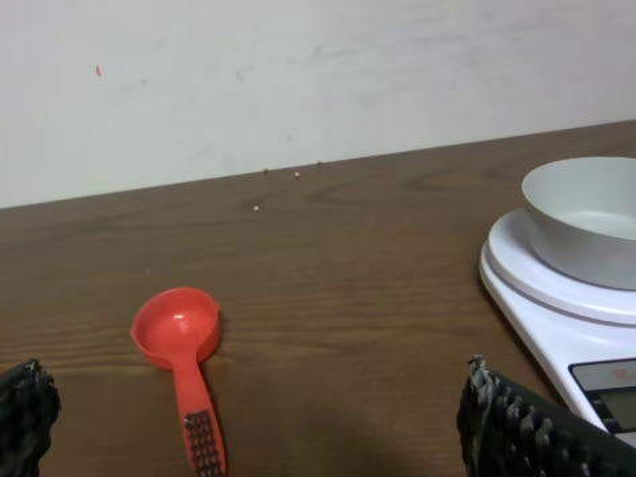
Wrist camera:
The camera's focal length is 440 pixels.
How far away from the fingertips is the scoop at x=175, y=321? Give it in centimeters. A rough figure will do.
Measured from the fingertips, the scoop at x=175, y=321 is 26 centimeters away.
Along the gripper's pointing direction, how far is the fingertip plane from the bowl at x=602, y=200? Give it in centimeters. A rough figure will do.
To be level with the bowl, the gripper must still advance 24 centimeters.
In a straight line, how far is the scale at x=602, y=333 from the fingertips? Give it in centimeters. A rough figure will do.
Distance from the fingertips to the scale: 27 centimeters.
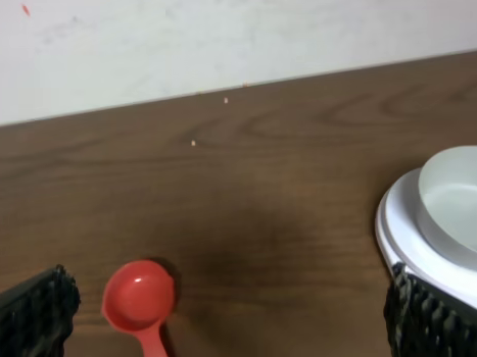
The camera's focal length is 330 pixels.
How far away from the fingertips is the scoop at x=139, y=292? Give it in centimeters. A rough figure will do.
Measured from the fingertips, the scoop at x=139, y=292 is 25 centimeters away.
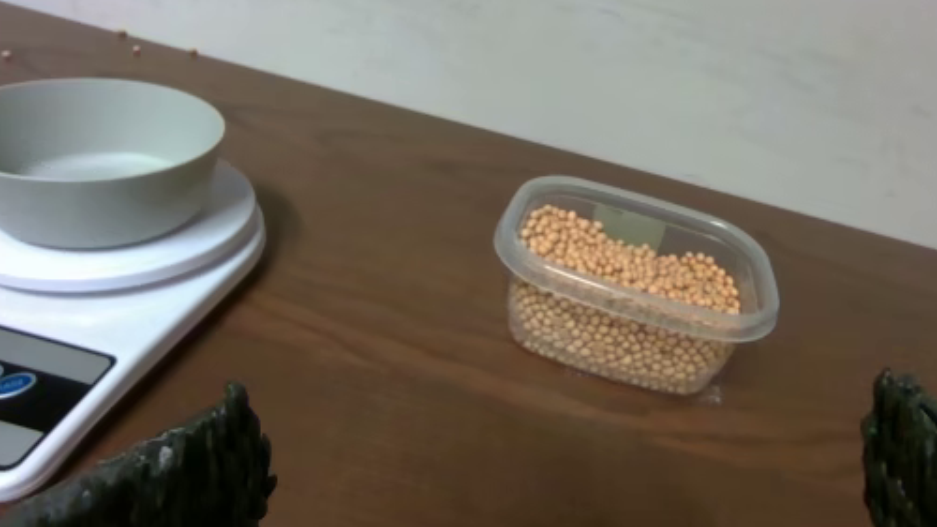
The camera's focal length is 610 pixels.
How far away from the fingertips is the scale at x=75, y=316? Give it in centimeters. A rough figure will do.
Measured from the fingertips, the scale is 28 centimeters away.
